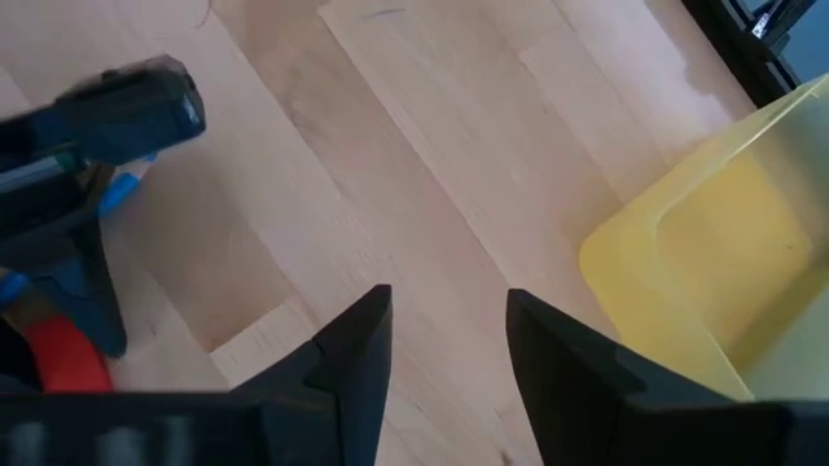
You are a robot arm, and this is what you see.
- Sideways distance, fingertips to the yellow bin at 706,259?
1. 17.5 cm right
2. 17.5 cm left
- 1. 17.5 cm right
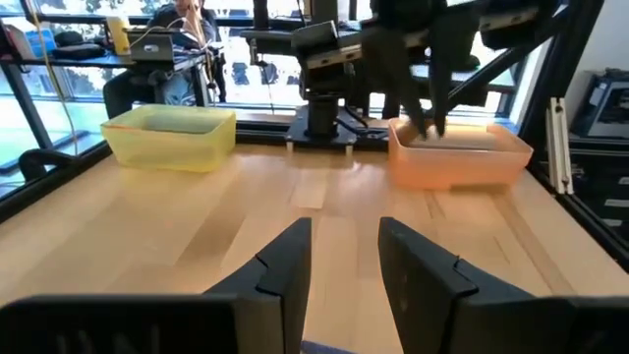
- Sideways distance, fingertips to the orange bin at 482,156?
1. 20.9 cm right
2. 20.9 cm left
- 1. 20.9 cm right
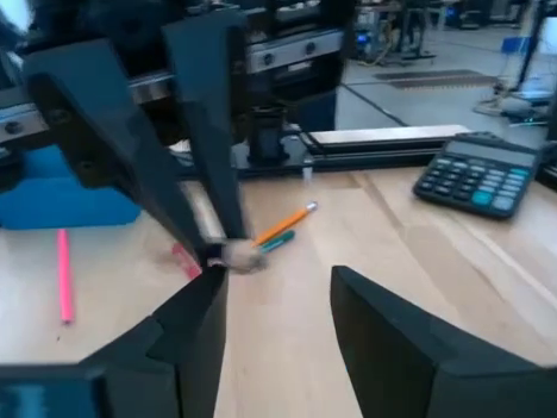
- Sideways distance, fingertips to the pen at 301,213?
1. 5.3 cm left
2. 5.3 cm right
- 2. 5.3 cm right
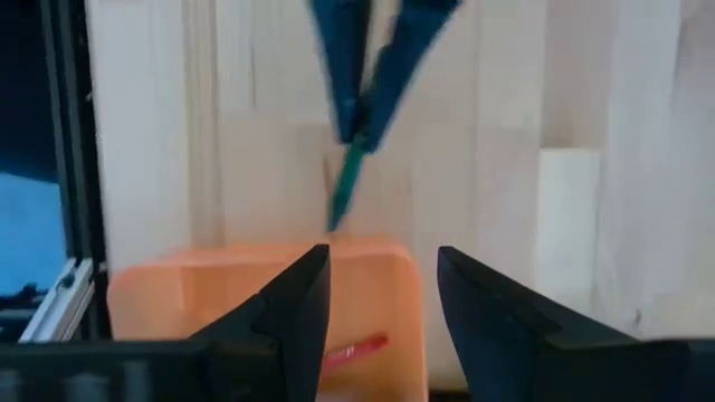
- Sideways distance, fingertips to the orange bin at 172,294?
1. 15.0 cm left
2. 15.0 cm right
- 1. 15.0 cm left
